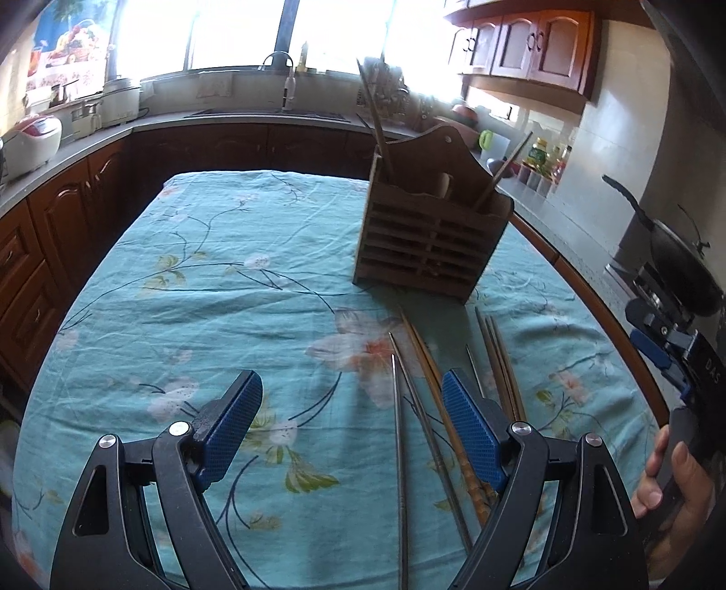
**What is the depth value of pixel 150,308?
A. 0.145 meters B. 0.222 meters**
B. 0.222 meters

**Given pixel 522,270 and pixel 272,79, return the one closer to the camera.
A. pixel 272,79 B. pixel 522,270**
B. pixel 522,270

**what is distance of pixel 138,182 to the camera
A. 1.026 meters B. 1.936 meters**
A. 1.026 meters

**Let me know the depth of pixel 316,213.
A. 0.266 meters B. 0.423 meters**
B. 0.423 meters

**what depth is pixel 242,137 at
A. 0.627 meters B. 1.033 meters**
B. 1.033 meters

**If you stretched a string from pixel 272,79 straight to pixel 150,308, how long would it be?
A. 1.679 meters B. 3.186 meters**
A. 1.679 meters

**how far apart pixel 120,391 and pixel 316,213
A. 0.509 meters B. 0.719 meters C. 0.361 meters D. 1.014 meters**
C. 0.361 meters

